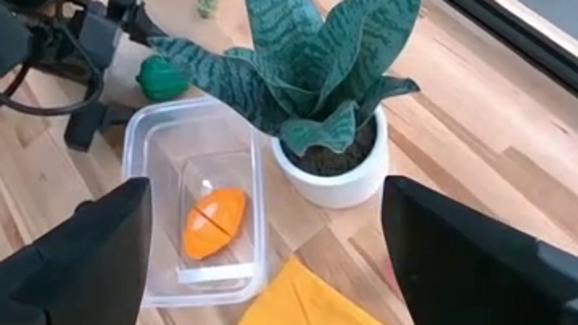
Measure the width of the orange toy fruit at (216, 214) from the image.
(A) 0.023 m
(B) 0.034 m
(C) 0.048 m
(C)
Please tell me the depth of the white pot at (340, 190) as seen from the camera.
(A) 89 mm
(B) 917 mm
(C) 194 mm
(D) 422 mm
(D)
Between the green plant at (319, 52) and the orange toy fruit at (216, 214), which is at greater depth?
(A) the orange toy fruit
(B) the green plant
(A)
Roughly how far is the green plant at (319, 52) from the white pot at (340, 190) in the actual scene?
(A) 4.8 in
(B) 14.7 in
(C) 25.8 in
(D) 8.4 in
(A)
